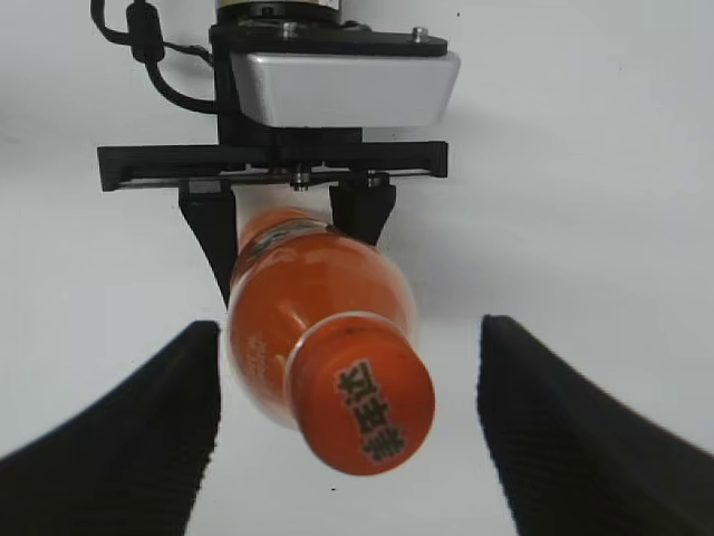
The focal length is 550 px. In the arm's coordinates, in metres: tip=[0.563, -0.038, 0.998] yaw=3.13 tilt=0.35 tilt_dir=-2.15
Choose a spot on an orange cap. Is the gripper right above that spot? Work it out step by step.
Orange cap: at (363, 405)
Spot straight below the gripper: (354, 362)
Gap right in the image ~ -0.001 m
Gap up in the image ~ -0.004 m
Image right, in the arm's axes = (cos(yaw), sin(yaw)) = (cos(3.13), sin(3.13)) = (-1.000, 0.012)
Image up, in the arm's axes = (-sin(yaw), cos(yaw)) = (-0.012, -1.000)
Move = gap right * image right + gap up * image up = -0.001 * (-1.000, 0.012) + (-0.004) * (-0.012, -1.000) = (0.001, 0.004) m
Goal = tip + move = (0.563, -0.038) + (0.001, 0.004) = (0.564, -0.034) m
Distance to move = sqrt(0.001**2 + 0.004**2) = 0.004 m
Lined up (within 0.02 m)? 0.004 < 0.02, so yes
